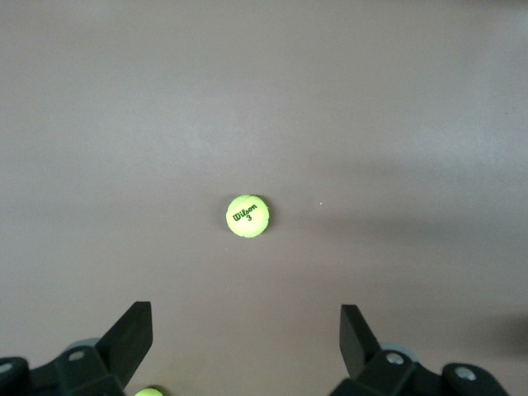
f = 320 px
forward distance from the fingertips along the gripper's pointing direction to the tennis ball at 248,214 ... 33.1 cm
